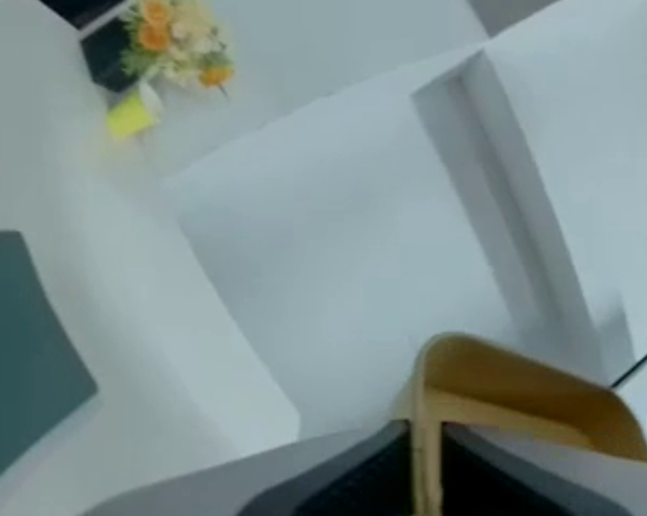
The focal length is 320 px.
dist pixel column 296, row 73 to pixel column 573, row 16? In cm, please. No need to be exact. ~65 cm.
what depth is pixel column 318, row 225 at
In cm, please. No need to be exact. ~79 cm.
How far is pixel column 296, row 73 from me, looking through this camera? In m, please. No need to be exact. ~0.57 m.
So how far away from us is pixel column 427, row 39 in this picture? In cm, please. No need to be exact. ~56 cm.
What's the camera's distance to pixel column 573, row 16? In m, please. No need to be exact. ~0.50 m.
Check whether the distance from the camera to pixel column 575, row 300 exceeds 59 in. No.
